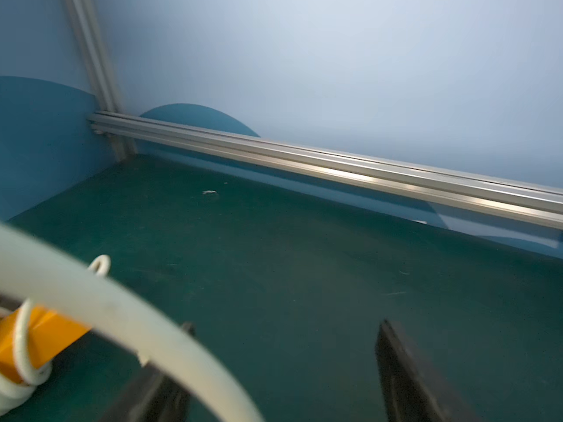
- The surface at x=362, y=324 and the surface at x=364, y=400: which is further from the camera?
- the surface at x=362, y=324
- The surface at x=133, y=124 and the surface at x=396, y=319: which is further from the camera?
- the surface at x=133, y=124
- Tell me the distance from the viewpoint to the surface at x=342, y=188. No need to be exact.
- around 0.47 m
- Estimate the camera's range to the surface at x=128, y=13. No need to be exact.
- around 0.51 m
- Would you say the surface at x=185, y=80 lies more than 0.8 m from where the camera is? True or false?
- false
